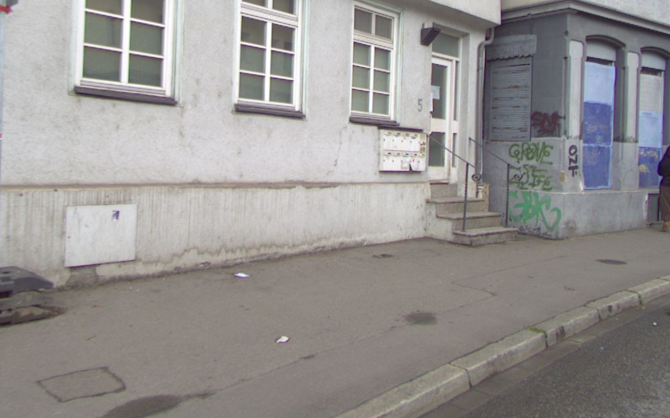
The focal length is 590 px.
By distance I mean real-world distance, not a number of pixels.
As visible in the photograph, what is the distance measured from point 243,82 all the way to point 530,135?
6.89m

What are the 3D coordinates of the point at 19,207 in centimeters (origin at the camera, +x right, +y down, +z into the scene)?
(-269, 0, 471)

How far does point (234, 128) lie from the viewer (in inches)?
259

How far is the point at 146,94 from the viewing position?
5745 mm

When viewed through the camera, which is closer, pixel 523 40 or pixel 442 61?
pixel 442 61

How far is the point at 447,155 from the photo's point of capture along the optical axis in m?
10.4

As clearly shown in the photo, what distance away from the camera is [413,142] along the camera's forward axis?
9.16 metres

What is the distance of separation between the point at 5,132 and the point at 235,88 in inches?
103

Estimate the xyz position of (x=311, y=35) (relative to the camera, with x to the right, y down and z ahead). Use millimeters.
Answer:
(-306, -2159, 7437)

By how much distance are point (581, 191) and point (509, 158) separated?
1.33 metres

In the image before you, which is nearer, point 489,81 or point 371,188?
point 371,188

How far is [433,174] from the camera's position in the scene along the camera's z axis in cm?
1015

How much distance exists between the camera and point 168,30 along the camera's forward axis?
595 centimetres

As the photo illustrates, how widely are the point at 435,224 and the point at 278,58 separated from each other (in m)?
3.85

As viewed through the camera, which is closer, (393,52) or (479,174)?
(393,52)

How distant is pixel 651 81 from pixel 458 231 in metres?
6.05

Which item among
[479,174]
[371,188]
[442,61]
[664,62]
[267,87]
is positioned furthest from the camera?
[664,62]

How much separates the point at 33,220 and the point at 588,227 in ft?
30.4

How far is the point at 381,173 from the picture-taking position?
871 centimetres

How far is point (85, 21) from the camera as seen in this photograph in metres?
5.21

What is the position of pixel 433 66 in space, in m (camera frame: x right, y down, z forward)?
(1.55, -2.20, 9.50)

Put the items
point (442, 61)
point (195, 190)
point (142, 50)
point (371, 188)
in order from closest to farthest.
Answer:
1. point (142, 50)
2. point (195, 190)
3. point (371, 188)
4. point (442, 61)

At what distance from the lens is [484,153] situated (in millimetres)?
11478
